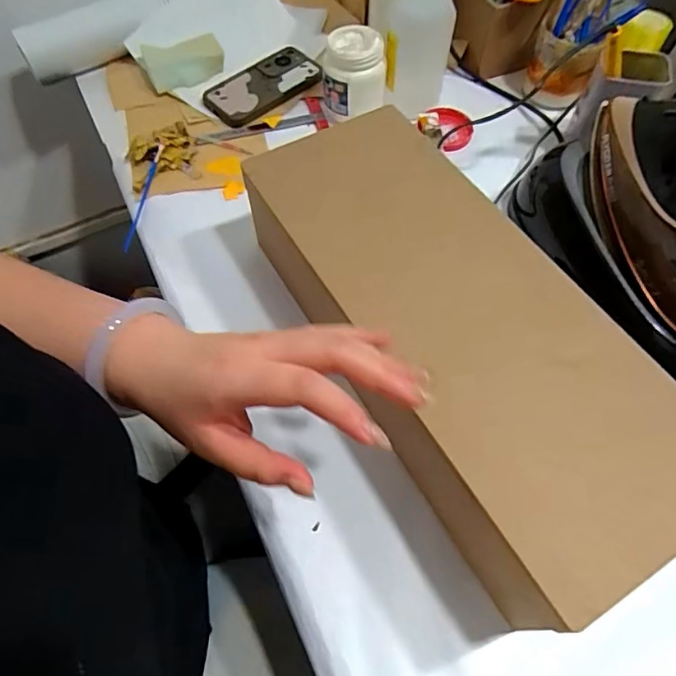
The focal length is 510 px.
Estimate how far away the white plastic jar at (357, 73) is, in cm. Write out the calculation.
Opposite edges: (353, 24), (353, 118)
True span: about 11.7 cm
Span in the image = 118 - 24 = 94 px
Depth = focal length * true span / span in the image = 510 * 11.7 / 94 = 63.5 cm
